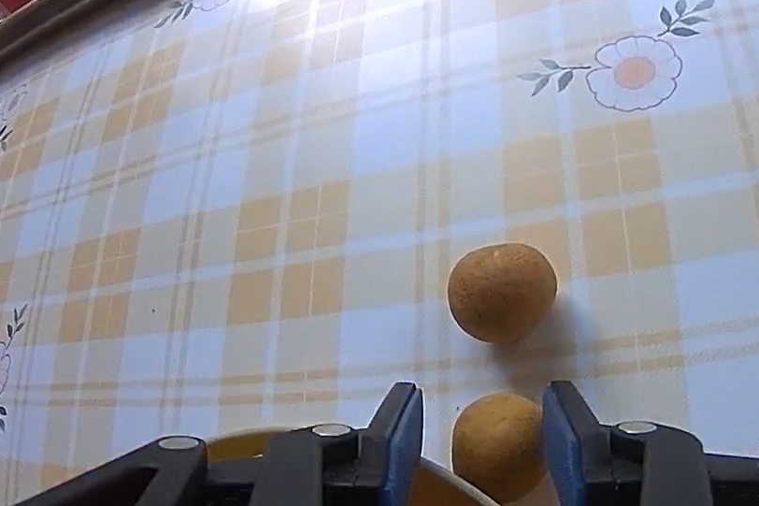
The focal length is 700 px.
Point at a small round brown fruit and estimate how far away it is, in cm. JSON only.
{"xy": [503, 290], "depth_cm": 18.1}
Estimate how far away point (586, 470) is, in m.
0.093
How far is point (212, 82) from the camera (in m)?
0.297
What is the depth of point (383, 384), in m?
0.207
